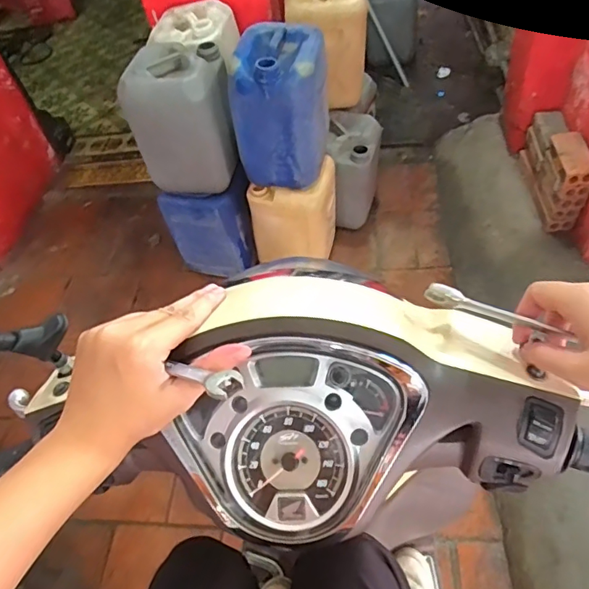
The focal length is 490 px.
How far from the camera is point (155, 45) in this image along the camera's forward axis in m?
1.404

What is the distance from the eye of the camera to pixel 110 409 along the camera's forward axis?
0.331 m

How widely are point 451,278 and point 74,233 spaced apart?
5.093 ft

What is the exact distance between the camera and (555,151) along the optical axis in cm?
161.7

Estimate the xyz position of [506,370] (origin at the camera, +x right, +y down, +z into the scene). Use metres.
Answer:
(0.156, 0.056, 0.358)

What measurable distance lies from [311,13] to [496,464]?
5.217 feet

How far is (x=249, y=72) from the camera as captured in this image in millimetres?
1251

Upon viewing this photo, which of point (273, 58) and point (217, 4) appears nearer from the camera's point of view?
point (273, 58)

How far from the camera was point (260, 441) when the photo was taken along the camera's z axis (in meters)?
0.378

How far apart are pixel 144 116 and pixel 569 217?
4.685ft

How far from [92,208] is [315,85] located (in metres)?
1.291

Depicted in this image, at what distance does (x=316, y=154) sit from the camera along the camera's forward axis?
1451 mm

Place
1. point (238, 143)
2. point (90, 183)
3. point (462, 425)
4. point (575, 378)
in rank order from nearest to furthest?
point (575, 378) → point (462, 425) → point (238, 143) → point (90, 183)

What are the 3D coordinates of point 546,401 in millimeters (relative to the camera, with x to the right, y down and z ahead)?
(179, 76, 345)

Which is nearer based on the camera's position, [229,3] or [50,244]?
[229,3]

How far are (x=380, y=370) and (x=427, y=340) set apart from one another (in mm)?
47

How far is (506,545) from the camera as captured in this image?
3.908ft

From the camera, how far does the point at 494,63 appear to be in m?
2.457

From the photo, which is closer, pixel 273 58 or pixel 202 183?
pixel 273 58

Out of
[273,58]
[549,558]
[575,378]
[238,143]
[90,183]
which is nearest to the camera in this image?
[575,378]

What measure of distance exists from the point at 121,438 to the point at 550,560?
1178mm

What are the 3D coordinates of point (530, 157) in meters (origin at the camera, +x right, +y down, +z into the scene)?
(0.908, -0.526, 1.872)

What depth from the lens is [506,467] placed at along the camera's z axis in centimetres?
35.1
